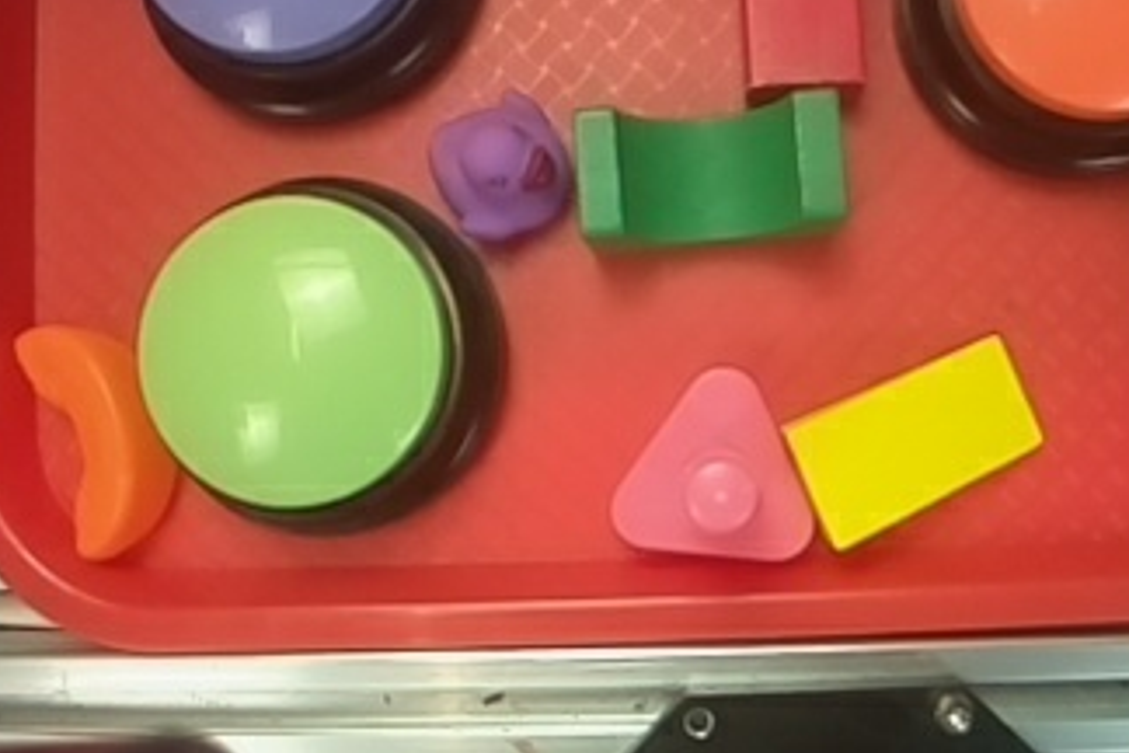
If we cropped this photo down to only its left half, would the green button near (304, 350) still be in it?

yes

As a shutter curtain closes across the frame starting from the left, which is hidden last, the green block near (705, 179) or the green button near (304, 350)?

the green block

